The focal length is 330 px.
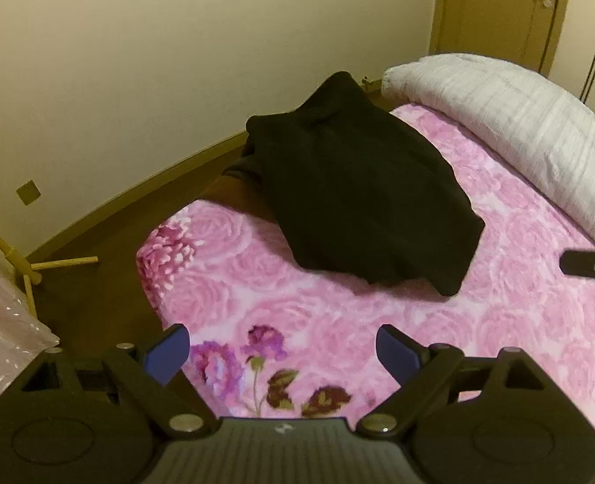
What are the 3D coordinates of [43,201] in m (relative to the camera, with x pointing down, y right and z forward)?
(-0.184, -1.033, 1.055)

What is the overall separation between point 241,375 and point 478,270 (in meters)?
0.430

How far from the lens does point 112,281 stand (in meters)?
1.144

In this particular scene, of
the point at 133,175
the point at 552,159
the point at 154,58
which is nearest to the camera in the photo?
the point at 552,159

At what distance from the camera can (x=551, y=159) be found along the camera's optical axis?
0.602 m

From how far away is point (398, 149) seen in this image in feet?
2.050

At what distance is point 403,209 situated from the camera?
1.698 ft

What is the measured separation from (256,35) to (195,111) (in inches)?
16.78

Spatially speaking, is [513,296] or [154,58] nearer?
[513,296]

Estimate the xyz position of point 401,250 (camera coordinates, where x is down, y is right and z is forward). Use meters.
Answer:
(0.011, 0.156, 0.482)

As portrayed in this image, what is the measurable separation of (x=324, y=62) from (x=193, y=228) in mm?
1393

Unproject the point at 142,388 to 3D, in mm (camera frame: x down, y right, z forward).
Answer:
(36, -39, 70)

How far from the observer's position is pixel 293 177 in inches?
20.56

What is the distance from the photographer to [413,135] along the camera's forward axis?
0.669 meters

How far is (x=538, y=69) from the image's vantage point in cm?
141.8

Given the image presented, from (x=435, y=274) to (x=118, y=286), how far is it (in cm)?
111.9

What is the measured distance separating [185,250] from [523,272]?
614 millimetres

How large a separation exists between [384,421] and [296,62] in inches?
65.20

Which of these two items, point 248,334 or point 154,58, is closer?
point 248,334

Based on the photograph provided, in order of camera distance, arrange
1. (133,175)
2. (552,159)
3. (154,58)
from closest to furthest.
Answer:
(552,159) < (154,58) < (133,175)

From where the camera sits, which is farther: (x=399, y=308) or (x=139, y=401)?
(x=399, y=308)

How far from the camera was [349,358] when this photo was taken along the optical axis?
1.400 ft

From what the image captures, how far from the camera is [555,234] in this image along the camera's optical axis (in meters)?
0.573
